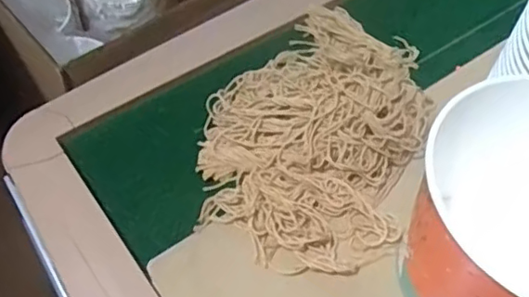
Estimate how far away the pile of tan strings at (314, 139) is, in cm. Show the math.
Edge pixels: (317, 6), (317, 272)
Physical size ≈ 22.5 cm
Size in pixels = 272 - 6 = 266 px
Focal length ≈ 600 px
Distance = focal length × physical size / size in pixels = 600 × 22.5 / 266 = 50.8 cm
